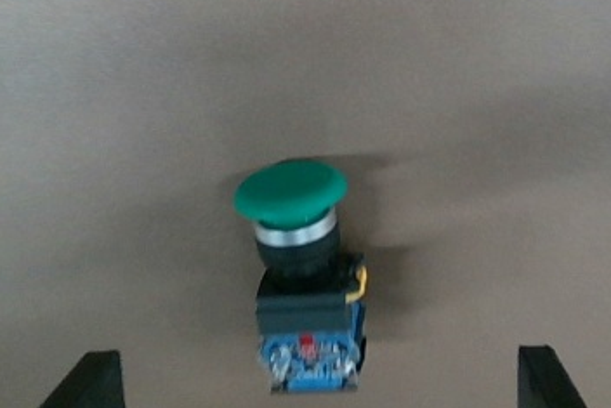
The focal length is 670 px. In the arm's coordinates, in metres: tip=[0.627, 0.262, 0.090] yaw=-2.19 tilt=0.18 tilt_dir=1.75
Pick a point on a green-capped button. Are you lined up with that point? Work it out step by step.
Green-capped button: at (285, 198)
Spot straight below the gripper: (364, 216)
Error right in the image ≈ -0.022 m
Error up in the image ≈ 0.017 m
Image right, in the arm's axes = (cos(yaw), sin(yaw)) = (cos(-2.19), sin(-2.19)) = (-0.580, -0.814)
Image up, in the arm's axes = (-sin(yaw), cos(yaw)) = (0.814, -0.580)
Move = error right × image right + error up × image up = -0.022 × (-0.580, -0.814) + 0.017 × (0.814, -0.580) = (0.027, 0.008) m
Target = tip + move = (0.627, 0.262) + (0.027, 0.008) = (0.654, 0.270) m
Distance to move = √(0.027² + 0.008²) = 0.028 m
Lined up (within 0.02 m)? 0.028 ≥ 0.02, so no
